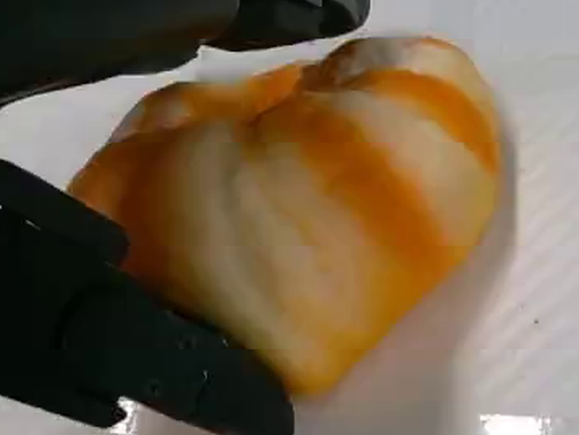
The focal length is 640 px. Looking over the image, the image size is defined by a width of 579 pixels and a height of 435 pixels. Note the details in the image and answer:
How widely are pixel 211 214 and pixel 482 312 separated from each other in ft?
0.201

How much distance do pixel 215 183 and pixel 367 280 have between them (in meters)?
0.036

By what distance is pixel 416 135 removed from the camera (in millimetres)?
131

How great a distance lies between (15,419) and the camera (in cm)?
17.4

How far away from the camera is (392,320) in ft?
0.449

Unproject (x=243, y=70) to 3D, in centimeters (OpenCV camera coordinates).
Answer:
(-1.6, -5.2, 22.0)

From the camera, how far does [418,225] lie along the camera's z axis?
13.2cm

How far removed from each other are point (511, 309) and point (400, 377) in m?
0.027

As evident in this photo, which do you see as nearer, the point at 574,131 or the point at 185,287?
the point at 185,287

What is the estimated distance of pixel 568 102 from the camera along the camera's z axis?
0.521 feet

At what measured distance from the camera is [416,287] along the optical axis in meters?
0.136

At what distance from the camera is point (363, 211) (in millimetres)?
129

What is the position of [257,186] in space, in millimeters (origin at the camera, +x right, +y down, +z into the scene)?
(-6, -6, 125)

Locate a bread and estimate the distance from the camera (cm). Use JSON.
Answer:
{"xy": [314, 212], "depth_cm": 12.7}

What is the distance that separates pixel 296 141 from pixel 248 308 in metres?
0.035

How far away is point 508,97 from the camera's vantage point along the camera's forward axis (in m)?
0.167
